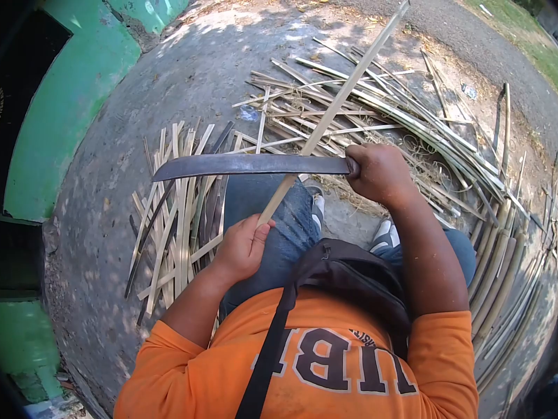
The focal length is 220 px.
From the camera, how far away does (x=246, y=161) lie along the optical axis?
28.4cm

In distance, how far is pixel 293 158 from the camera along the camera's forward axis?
0.30 metres

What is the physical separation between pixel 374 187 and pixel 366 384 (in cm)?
27.4

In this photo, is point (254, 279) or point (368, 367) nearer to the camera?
point (368, 367)

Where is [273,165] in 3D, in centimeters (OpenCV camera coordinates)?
(-0.7, -6.0, 28.9)

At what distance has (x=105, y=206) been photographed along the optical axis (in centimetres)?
83.8

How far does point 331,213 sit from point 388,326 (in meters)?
0.50

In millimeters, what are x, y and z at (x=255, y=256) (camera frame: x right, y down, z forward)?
(-37, 72, 329)

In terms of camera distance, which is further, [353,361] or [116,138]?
[116,138]

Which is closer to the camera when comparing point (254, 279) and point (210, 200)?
point (254, 279)

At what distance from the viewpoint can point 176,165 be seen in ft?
0.84

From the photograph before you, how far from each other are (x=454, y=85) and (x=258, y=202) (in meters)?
1.25

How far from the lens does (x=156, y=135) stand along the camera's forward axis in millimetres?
886

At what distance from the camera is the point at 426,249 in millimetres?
255

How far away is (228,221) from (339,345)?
28.1cm

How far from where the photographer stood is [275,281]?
0.38 metres

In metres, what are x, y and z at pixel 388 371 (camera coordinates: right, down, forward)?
(0.134, 0.204, 0.185)

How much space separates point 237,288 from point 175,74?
48.91 inches

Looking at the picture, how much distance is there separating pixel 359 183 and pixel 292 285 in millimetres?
183

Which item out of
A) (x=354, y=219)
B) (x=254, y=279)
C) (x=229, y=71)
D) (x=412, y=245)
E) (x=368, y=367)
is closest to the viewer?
(x=368, y=367)

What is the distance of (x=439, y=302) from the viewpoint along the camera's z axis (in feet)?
0.77

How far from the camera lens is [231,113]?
857mm

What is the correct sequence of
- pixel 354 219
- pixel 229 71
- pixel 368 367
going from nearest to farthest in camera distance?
pixel 368 367, pixel 354 219, pixel 229 71
